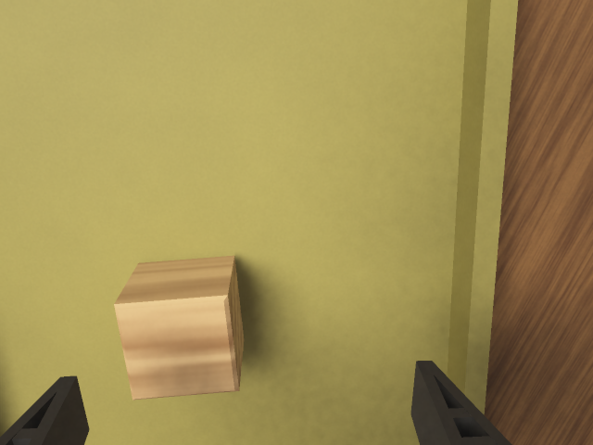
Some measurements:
### The tray @ [267, 176] is how far from the block @ [182, 327]? Give it in mm.
50

### What's the depth of the block @ [182, 327] in this frame? Give it in mm.
143

### Guess how far the tray @ [267, 176] is from the lens. Give it in mm.
161

### Depth of the spot at pixel [510, 375] minus depth of the spot at pixel [258, 140]? Give it in mm.
33

